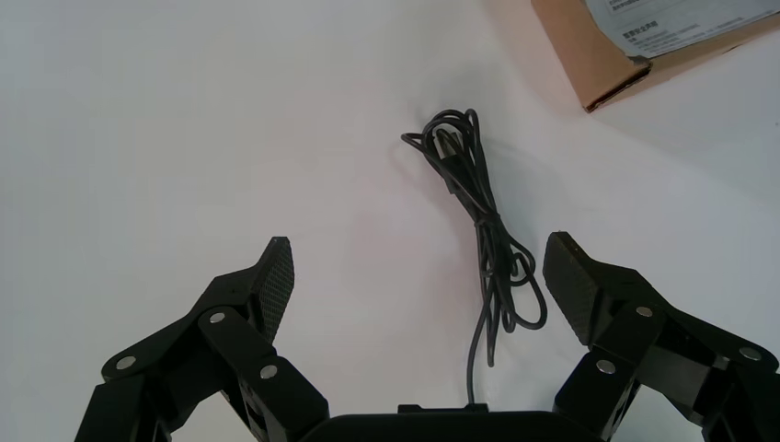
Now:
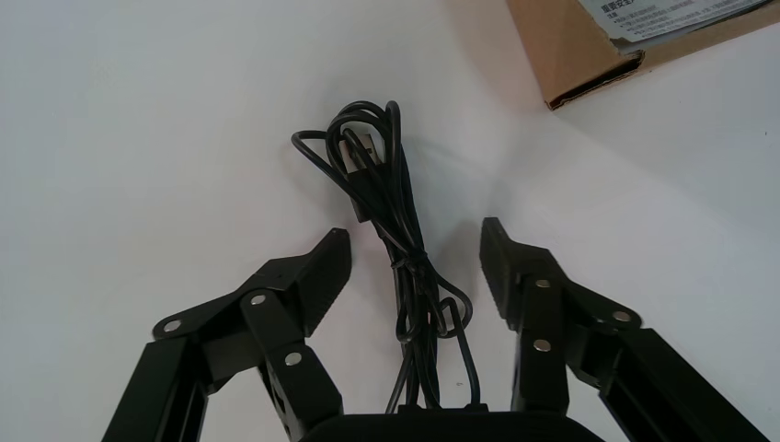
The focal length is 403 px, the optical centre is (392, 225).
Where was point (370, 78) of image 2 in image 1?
[450, 97]
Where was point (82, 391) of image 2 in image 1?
hidden
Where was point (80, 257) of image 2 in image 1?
[258, 227]
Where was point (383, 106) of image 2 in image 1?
[463, 111]
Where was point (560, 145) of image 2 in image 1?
[598, 140]
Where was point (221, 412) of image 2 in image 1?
[352, 341]
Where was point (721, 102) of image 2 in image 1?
[732, 100]
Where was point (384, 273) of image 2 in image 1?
[467, 239]
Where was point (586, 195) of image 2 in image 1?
[622, 177]
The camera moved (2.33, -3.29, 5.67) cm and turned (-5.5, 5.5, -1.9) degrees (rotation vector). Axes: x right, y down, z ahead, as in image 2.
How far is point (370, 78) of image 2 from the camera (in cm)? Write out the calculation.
In image 1: (450, 97)
Lens distortion: small
Corrected for the turn = (450, 97) rotated by (5.5, -5.5, 1.9) degrees = (417, 56)
Parallax in x = 417 - 370 = 47 px
Pixels from centre = 417 - 392 = 25 px
Depth = (focal length * move right - pixels from centre * move ahead) / parallax = (403 * 2.33 - 25 * 5.67) / 47 = (938.99 - 141.75) / 47 = 797.24 / 47 = 17.0 cm
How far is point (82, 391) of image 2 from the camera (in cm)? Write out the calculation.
In image 1: hidden, so can't triangulate
Depth: about 14.3 cm
